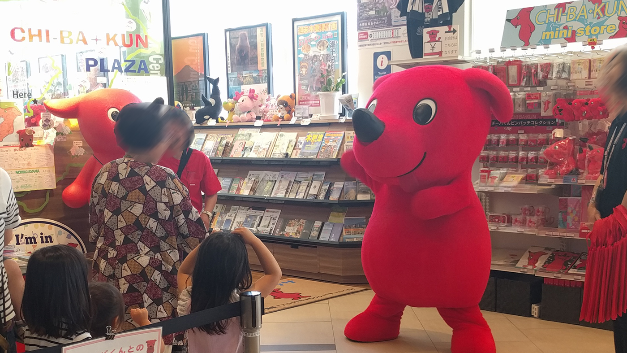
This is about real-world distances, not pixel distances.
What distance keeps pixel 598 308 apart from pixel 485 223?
89 cm

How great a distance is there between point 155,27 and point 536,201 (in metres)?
3.14

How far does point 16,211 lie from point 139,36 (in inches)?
72.9

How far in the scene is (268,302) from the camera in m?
4.68

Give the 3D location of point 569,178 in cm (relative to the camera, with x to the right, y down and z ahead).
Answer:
(176, 1, 403)

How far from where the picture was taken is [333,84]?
19.2ft

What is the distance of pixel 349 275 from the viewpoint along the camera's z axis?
5.26m

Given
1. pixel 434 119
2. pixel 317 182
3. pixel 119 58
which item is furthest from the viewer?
pixel 317 182

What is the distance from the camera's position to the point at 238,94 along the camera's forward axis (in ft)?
21.2

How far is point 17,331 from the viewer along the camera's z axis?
6.96ft

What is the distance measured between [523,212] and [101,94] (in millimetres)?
3084

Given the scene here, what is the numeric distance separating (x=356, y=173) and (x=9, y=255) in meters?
1.92

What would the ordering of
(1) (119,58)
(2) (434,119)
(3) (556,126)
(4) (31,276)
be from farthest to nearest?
(3) (556,126), (1) (119,58), (2) (434,119), (4) (31,276)

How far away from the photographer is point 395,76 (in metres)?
3.27

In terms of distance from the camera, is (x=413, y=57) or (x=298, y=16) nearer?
(x=413, y=57)

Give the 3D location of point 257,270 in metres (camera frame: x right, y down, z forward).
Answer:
(-0.55, 0.92, 5.78)

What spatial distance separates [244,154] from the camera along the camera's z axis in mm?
5902

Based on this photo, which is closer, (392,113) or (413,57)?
(392,113)

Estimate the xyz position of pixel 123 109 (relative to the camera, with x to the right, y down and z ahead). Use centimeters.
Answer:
(-74, -26, 229)

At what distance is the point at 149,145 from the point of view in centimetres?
227

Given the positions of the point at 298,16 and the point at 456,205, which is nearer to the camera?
the point at 456,205

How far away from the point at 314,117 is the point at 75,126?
254cm

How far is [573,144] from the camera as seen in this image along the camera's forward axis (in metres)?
4.13
